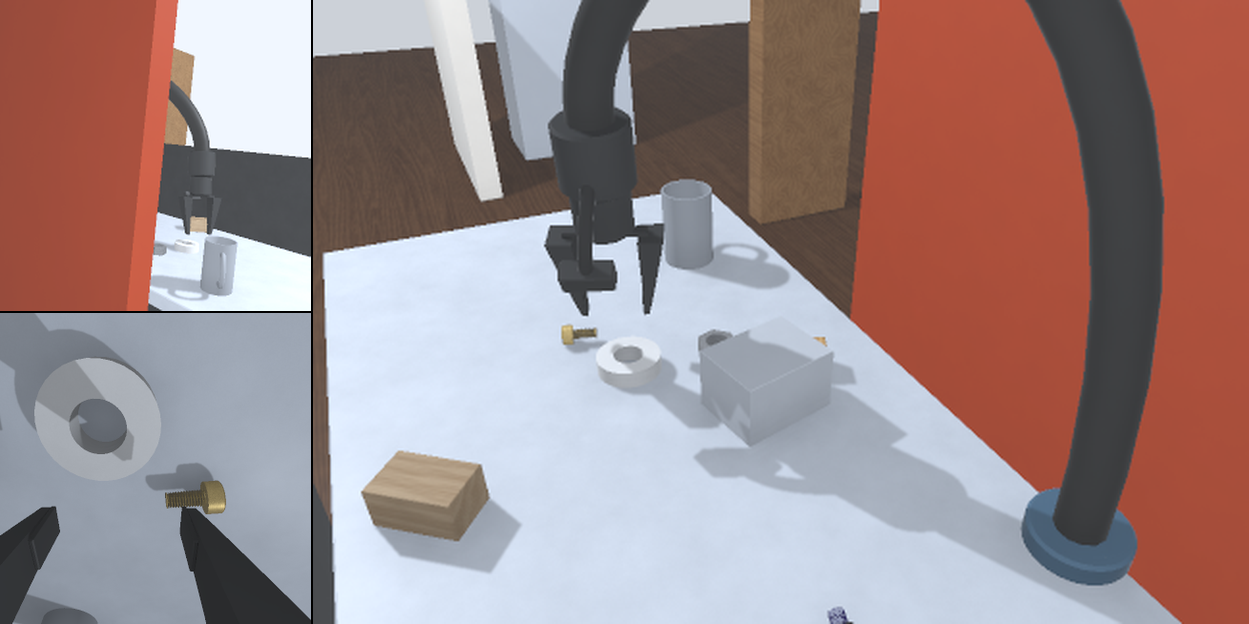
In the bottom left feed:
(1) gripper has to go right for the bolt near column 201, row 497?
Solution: Yes.
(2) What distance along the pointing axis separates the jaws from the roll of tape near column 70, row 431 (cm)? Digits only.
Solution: 2.9
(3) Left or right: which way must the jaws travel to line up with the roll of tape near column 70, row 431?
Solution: left
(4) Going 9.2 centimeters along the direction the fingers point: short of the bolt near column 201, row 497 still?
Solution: No.
